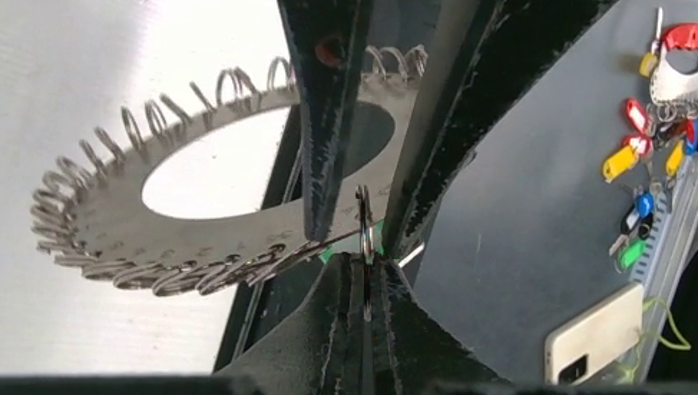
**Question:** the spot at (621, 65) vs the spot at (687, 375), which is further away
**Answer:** The spot at (687, 375)

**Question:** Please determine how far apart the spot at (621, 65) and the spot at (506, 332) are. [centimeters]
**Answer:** 28.6 centimeters

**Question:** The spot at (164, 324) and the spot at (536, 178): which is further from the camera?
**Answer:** The spot at (536, 178)

